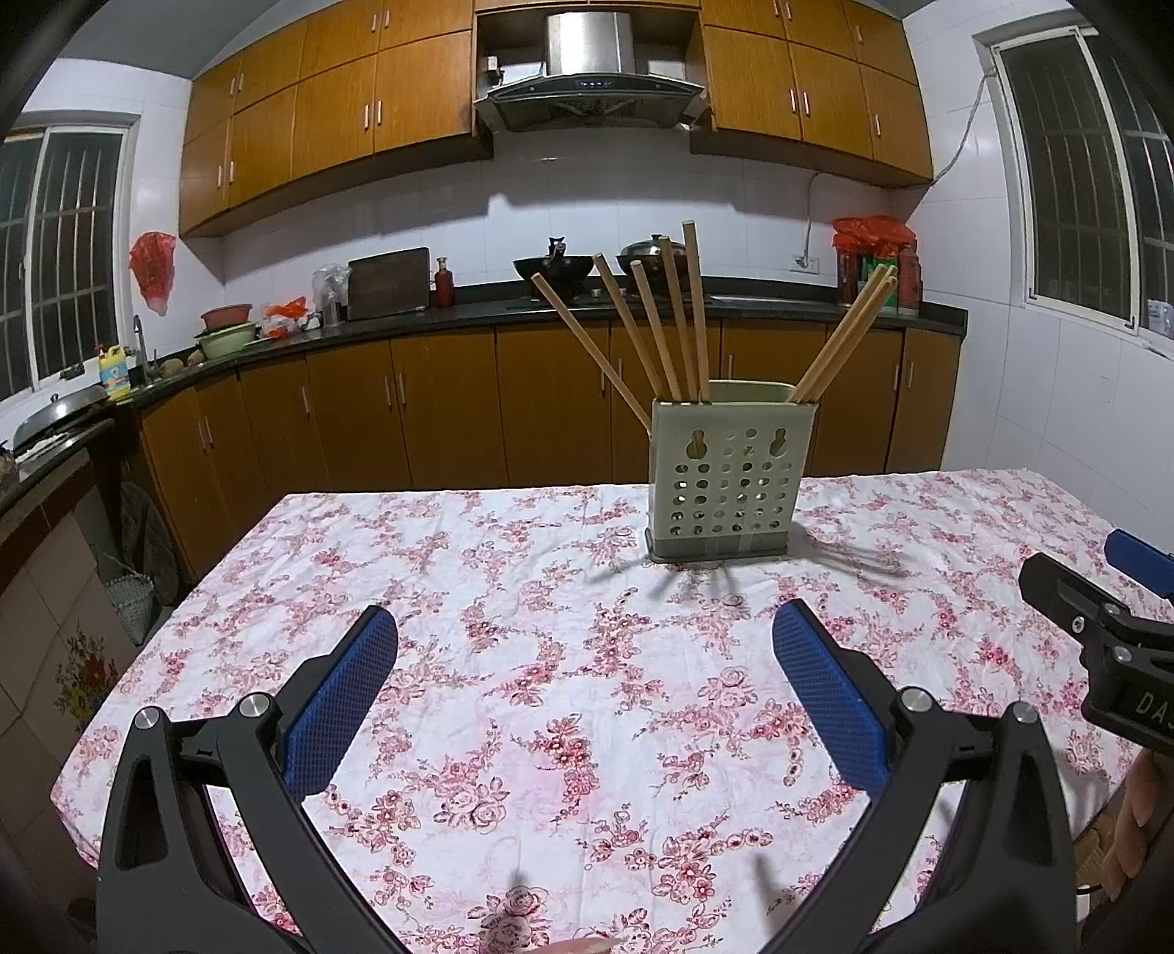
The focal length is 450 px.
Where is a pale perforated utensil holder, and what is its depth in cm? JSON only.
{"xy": [727, 461], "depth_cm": 34.5}
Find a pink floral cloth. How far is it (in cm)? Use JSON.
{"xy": [588, 746], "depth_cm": 22.3}
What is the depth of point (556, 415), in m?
1.553
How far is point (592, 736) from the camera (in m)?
0.229
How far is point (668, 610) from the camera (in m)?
0.328
